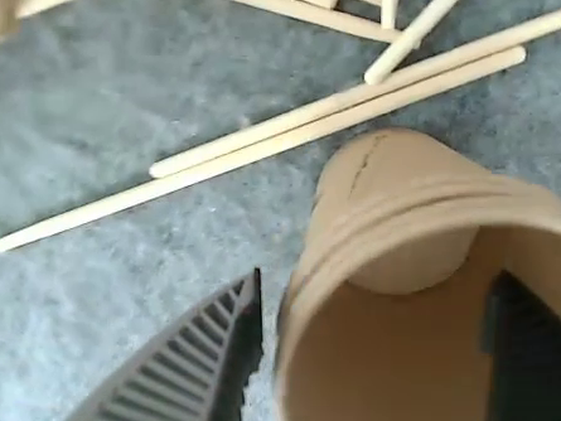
the surface at [62, 363] distance from lens - 9.2 in
camera-to-surface at [407, 121] distance - 7.5 in
the surface at [40, 27] distance from viewpoint - 7.3 in
distance from camera to the surface at [427, 117] - 7.4 in
the surface at [180, 76] camera distance - 7.4 in
measured depth of the surface at [203, 169] - 7.7 in
dist the surface at [427, 117] to the surface at [180, 76] - 3.3 in
the surface at [257, 68] observed depth - 7.3 in
